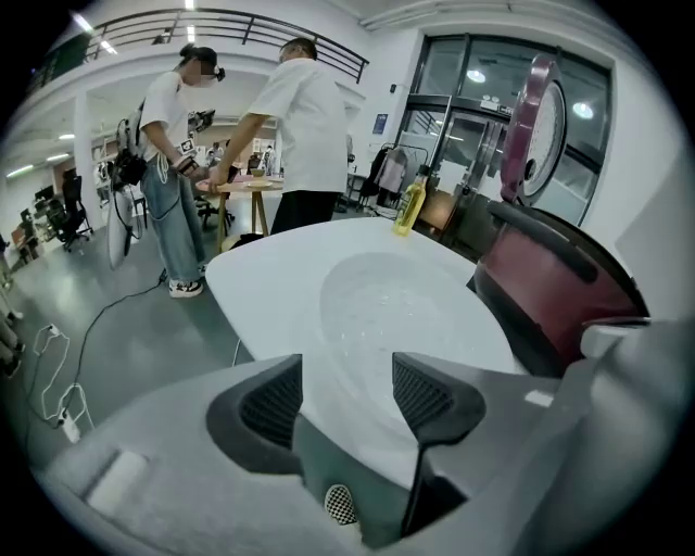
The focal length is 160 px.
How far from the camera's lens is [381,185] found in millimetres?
2838

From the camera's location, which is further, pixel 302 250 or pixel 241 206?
pixel 241 206

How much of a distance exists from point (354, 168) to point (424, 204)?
6.032 feet

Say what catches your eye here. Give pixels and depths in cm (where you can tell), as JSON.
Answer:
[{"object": "white table", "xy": [261, 292], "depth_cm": 17.1}, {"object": "translucent steamer tray", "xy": [404, 308]}]

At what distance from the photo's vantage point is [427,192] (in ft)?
8.95

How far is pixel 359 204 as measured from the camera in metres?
3.63

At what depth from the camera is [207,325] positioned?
32.25 inches

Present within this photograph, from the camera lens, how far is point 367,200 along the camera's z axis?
11.391 feet

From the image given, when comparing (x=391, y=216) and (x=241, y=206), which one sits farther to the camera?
(x=391, y=216)

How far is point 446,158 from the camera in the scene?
2.24 metres

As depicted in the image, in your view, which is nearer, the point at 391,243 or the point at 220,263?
the point at 220,263

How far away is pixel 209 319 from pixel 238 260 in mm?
1013

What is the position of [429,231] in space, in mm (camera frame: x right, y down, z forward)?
(1621, -863, 2916)

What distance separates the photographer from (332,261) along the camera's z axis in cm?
25.4

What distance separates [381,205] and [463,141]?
85.80 inches

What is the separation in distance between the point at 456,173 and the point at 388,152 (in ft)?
4.10

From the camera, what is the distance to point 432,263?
1.182 ft

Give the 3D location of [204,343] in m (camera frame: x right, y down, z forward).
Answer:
(-0.813, 0.390, 0.733)
